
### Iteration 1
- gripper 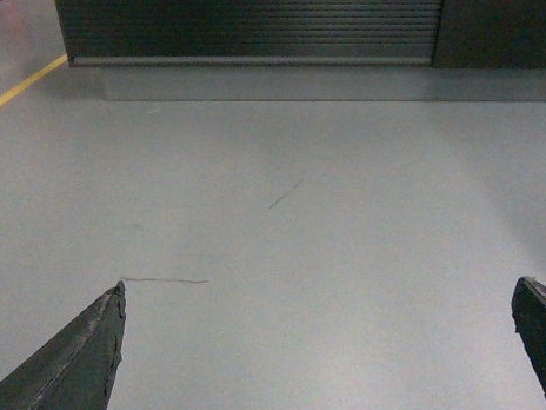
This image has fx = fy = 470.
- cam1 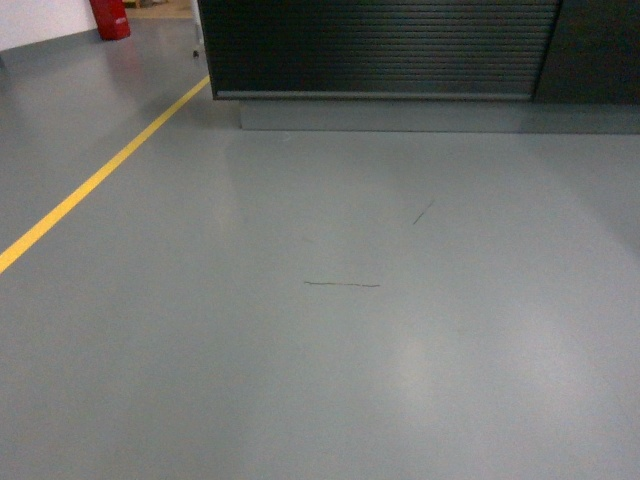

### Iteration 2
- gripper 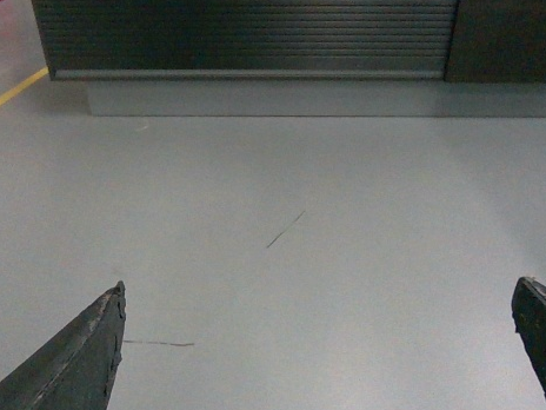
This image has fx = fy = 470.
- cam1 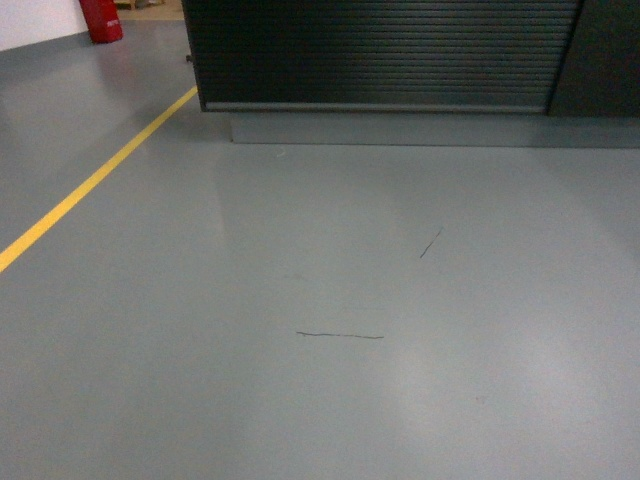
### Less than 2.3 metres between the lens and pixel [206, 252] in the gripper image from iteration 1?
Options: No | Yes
Yes

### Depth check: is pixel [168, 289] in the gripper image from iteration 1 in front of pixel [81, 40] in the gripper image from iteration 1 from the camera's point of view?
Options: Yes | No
Yes

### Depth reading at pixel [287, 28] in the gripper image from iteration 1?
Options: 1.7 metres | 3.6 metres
1.7 metres

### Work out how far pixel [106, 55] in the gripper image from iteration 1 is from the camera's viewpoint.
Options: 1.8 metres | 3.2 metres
1.8 metres

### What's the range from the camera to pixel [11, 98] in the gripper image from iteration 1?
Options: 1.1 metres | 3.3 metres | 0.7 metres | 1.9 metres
1.9 metres

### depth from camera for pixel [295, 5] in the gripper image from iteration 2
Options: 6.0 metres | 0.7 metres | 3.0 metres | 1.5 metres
1.5 metres

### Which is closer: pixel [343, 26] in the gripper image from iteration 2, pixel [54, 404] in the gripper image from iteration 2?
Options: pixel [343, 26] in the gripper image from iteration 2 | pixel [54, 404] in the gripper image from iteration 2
pixel [54, 404] in the gripper image from iteration 2

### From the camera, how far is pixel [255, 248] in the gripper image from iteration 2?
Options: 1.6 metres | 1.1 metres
1.1 metres

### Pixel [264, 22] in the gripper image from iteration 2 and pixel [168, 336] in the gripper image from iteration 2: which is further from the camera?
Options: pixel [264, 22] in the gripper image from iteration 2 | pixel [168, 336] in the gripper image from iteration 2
pixel [264, 22] in the gripper image from iteration 2

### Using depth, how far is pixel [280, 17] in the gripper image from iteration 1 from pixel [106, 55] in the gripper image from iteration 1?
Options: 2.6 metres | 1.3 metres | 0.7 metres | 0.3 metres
0.7 metres

